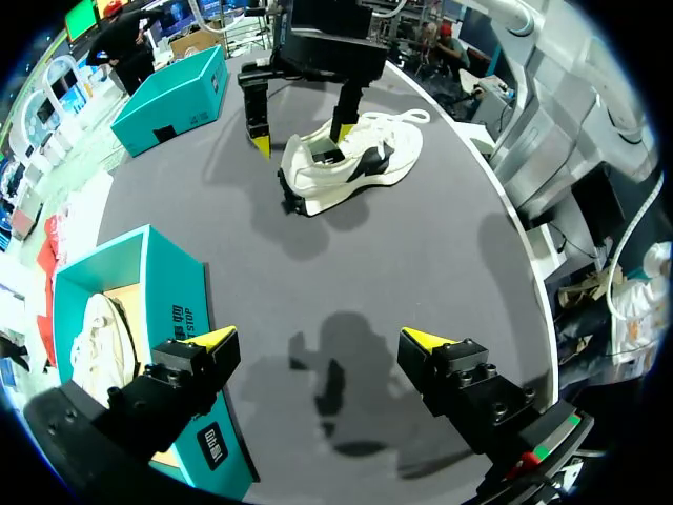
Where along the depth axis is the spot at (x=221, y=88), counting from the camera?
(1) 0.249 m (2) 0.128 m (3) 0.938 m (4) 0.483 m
4
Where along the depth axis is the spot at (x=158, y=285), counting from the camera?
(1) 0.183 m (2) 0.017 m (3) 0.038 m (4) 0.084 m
1
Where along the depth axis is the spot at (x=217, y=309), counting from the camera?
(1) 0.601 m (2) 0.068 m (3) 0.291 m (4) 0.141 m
3
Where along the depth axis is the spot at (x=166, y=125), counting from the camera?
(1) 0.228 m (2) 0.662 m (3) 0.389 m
3
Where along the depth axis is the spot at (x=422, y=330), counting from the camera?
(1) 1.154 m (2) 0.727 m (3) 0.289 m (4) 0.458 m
3
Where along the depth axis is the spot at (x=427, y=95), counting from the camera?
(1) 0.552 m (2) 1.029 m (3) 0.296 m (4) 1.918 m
1
